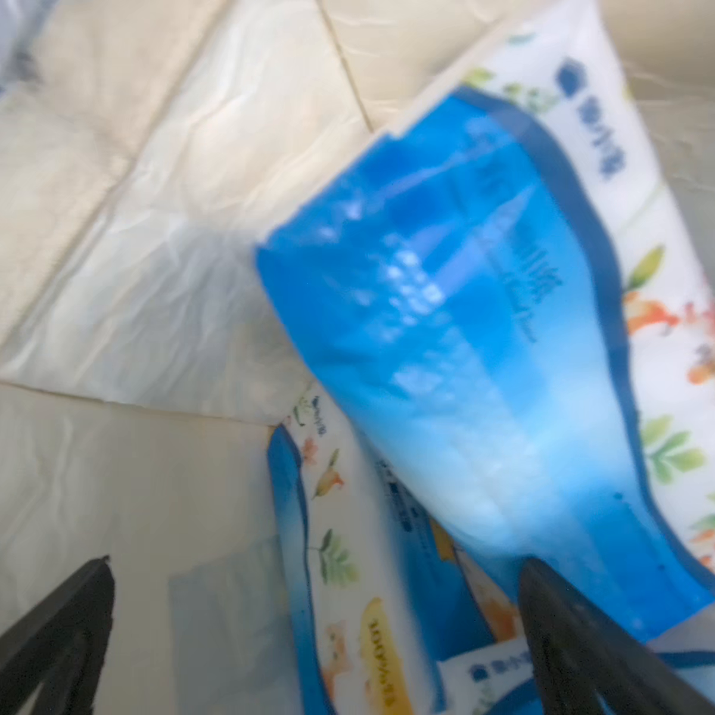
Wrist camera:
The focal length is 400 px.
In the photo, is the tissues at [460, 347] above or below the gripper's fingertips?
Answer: In the photo, the tissues at [460, 347] is above the gripper's fingertips.
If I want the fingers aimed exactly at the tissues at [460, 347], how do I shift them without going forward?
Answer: Adjust 0.9 in right and 2.3 in up.
